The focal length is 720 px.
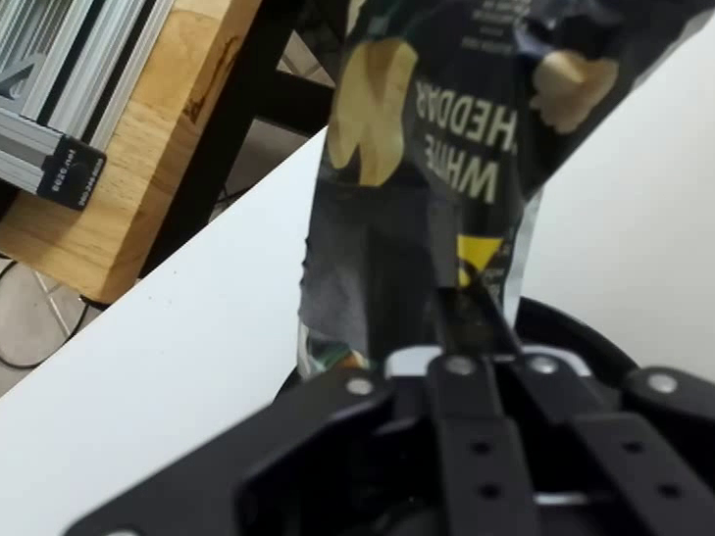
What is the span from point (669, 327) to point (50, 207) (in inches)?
13.72

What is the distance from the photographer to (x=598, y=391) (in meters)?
0.124

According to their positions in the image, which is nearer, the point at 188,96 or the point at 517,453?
the point at 517,453

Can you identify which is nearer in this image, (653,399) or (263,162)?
(653,399)

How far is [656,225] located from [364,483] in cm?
25.8

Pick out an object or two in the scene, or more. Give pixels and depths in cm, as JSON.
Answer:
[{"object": "packet", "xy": [457, 117], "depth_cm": 15.8}, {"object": "bowl", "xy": [567, 324], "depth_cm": 28.6}]

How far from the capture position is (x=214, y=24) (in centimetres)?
42.3

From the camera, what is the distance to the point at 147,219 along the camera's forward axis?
1.394 ft

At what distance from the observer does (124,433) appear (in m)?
0.391

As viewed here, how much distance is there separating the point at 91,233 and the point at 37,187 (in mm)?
43

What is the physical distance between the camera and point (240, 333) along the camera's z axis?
0.383m

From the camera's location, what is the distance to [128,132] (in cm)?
42.5

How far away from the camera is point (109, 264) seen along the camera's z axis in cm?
41.4

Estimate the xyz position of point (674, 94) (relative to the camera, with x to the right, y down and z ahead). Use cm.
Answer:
(14.8, -8.2, 34.3)

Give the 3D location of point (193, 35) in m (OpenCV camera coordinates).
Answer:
(-0.098, -0.139, 0.424)

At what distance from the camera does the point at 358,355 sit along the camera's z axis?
0.192 m

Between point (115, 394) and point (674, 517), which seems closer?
point (674, 517)

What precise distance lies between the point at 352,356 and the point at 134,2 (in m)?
0.301
